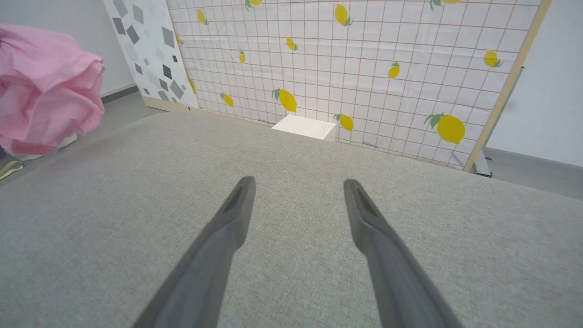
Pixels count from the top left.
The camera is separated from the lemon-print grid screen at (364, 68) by 0.656 m.
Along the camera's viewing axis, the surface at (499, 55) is 0.491 m out.
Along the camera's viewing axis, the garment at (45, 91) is 0.240 m out.
